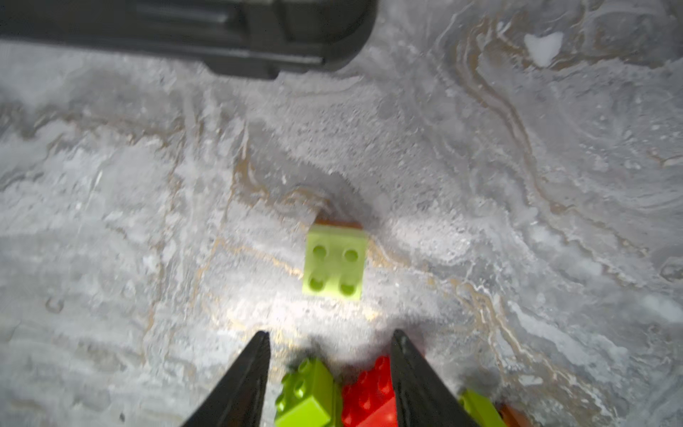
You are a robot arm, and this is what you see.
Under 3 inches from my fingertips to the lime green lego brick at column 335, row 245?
yes

